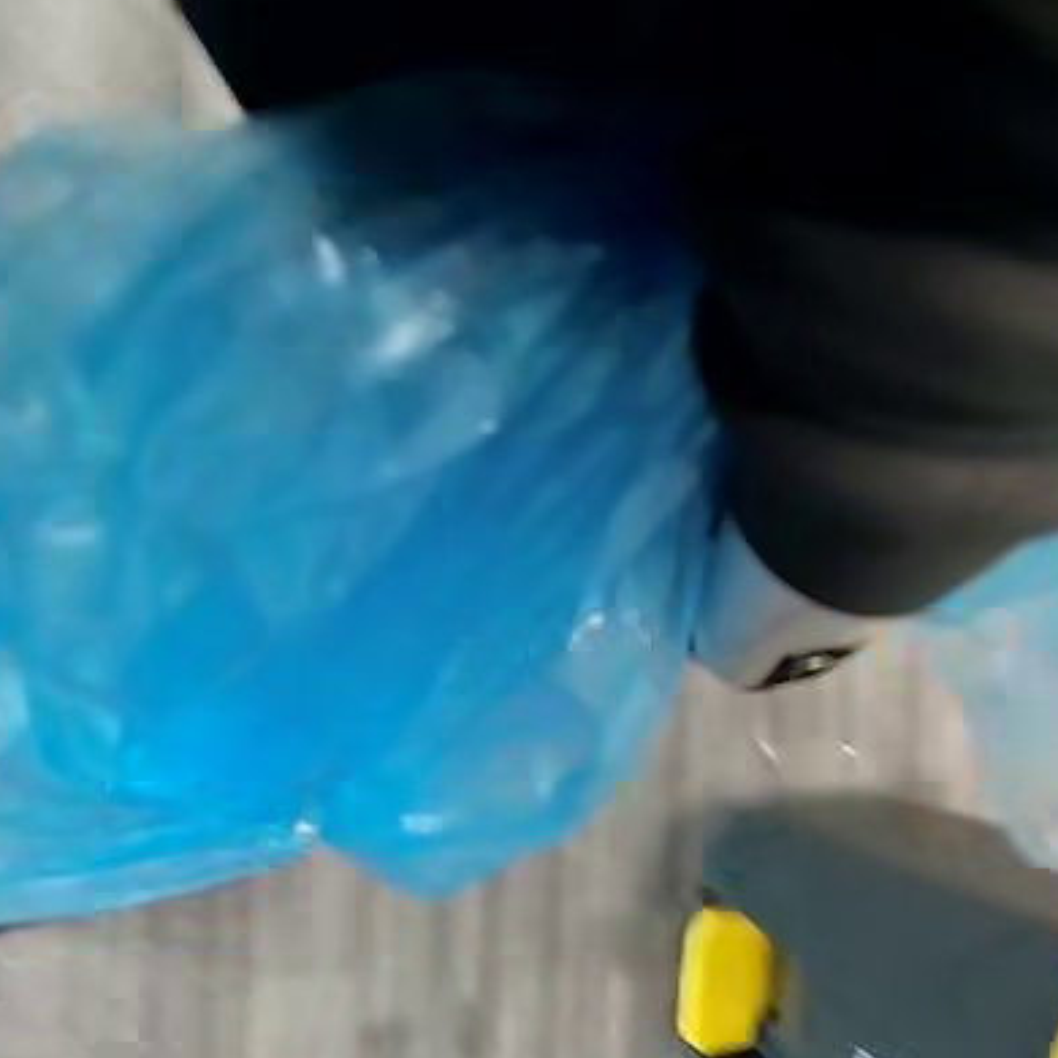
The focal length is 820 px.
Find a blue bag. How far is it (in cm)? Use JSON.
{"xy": [245, 516], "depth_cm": 9.5}
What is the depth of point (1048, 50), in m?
0.054
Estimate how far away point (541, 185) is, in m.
0.083
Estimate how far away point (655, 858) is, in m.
0.730
